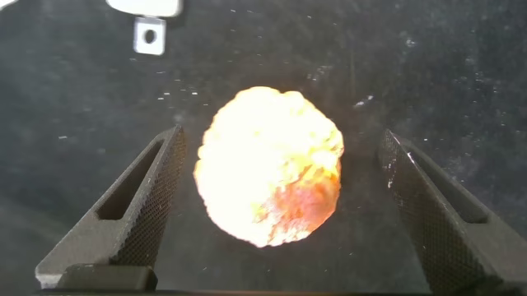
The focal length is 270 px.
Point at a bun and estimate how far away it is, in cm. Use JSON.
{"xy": [270, 164], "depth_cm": 11.1}
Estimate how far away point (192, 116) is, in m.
0.160
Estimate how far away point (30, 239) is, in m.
0.207
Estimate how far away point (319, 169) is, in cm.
11.6
